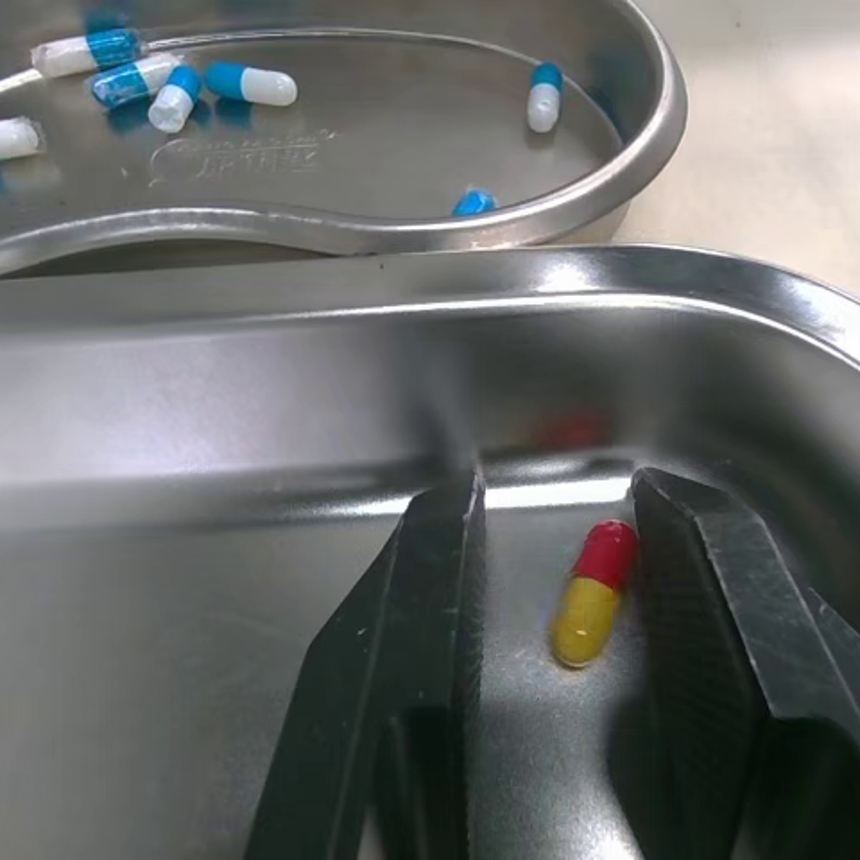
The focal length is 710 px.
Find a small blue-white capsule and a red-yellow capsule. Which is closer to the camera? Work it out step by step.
Small blue-white capsule: at (169, 111), depth ≈ 15.9 cm
Red-yellow capsule: at (583, 622), depth ≈ 9.4 cm
Comparison: 9.4 < 15.9
Answer: red-yellow capsule
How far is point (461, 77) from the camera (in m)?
0.17
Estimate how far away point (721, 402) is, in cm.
10.2
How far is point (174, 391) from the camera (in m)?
0.10
